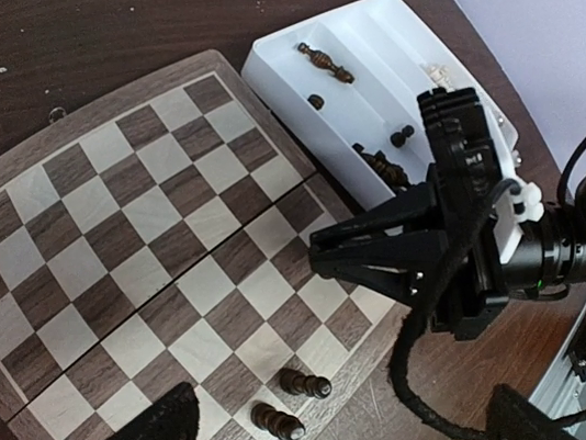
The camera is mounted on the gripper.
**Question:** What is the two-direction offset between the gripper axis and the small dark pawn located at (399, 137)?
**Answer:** 5.9 cm right, then 0.6 cm up

